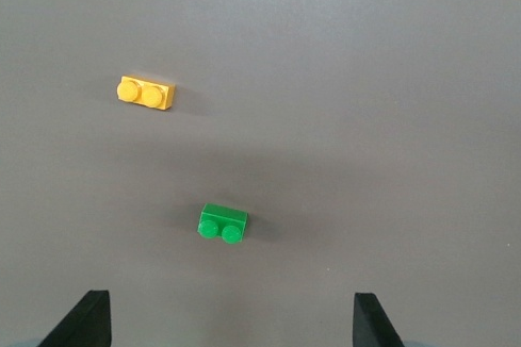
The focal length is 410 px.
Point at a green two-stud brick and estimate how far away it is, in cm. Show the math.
Pixel: (220, 220)
Edge pixels: (200, 218), (244, 229)
Size in pixels = √((244 - 200)² + (229 - 218)²) = 45 px
Actual size ≈ 6.1 cm
Depth = focal length × actual size / size in pixels = 410 × 6.1 / 45 = 55.6 cm
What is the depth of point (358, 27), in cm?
54.5
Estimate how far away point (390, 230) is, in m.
0.605
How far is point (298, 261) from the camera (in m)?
0.619
